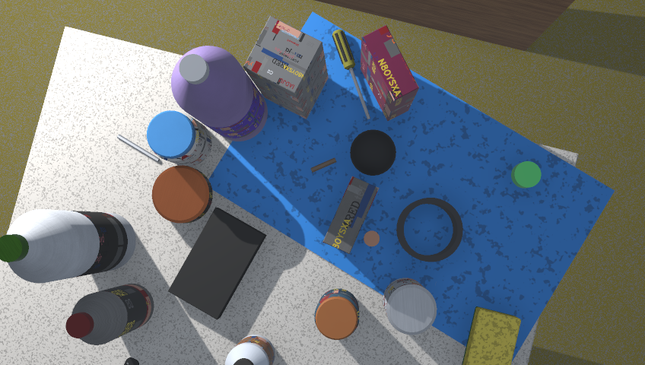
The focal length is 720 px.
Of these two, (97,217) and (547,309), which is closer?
(97,217)

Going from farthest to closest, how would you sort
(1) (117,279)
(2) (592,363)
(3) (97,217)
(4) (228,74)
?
(2) (592,363) > (1) (117,279) > (3) (97,217) > (4) (228,74)

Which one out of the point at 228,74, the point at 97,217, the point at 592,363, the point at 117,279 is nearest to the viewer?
the point at 228,74

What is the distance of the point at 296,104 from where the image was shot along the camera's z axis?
96.6 cm

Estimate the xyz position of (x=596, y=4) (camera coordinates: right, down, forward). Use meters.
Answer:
(0.687, -0.445, 1.796)

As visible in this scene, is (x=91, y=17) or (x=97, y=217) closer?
(x=97, y=217)

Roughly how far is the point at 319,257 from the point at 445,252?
0.19 metres

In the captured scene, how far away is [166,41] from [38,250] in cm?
112.6

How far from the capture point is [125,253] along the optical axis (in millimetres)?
1046

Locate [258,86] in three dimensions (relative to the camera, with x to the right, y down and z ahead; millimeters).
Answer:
(-88, -132, 984)

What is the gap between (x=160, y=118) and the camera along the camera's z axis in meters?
0.97

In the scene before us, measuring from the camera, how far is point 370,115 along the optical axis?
3.531 ft

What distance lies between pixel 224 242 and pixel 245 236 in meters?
0.03

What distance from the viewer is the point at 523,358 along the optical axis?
3.439ft

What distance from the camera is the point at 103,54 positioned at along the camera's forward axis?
43.42 inches

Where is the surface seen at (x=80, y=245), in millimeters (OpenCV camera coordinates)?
(-292, 76, 863)

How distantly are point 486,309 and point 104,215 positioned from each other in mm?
560

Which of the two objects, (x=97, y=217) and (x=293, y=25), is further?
(x=293, y=25)

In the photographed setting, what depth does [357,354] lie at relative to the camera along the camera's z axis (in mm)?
1059

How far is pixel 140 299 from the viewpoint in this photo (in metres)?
1.02

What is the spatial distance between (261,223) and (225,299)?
12.5 centimetres

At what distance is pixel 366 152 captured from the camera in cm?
100.8

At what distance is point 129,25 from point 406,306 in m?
1.23
